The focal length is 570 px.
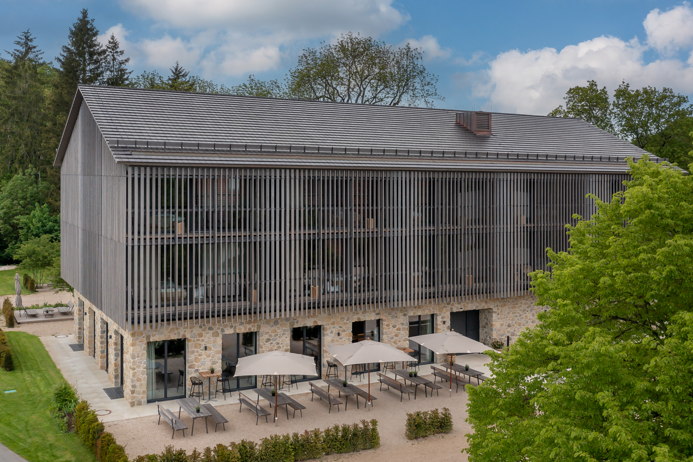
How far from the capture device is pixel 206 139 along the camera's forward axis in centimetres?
1867

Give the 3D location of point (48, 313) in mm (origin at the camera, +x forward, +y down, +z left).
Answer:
(29875, 4301, 15470)

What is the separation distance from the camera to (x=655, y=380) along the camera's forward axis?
7953mm

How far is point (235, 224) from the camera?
17.8 m

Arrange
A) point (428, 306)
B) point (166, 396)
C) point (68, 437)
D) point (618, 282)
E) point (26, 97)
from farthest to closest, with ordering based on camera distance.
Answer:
1. point (26, 97)
2. point (428, 306)
3. point (166, 396)
4. point (68, 437)
5. point (618, 282)

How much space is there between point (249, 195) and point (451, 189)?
7731mm

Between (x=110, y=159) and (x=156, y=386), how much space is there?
710 centimetres

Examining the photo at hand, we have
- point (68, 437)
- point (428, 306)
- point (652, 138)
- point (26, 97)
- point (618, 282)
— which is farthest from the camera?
point (26, 97)

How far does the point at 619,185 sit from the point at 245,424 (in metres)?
18.3

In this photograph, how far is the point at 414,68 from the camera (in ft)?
159

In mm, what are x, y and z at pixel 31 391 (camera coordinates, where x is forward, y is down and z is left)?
(18344, 5134, 10041)

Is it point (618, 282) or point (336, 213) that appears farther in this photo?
point (336, 213)

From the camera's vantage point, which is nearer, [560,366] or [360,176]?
[560,366]

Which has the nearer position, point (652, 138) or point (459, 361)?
point (459, 361)

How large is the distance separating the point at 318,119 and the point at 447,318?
919cm

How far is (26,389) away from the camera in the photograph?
1855 cm

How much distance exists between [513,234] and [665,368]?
15.4m

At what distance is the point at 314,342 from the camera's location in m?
19.8

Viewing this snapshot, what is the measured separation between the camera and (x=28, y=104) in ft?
182

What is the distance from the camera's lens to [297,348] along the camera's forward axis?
19625mm

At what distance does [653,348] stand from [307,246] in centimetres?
1218

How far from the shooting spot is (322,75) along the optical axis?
46969mm

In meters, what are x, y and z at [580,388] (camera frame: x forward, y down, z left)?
(8.07, 2.21, -3.28)
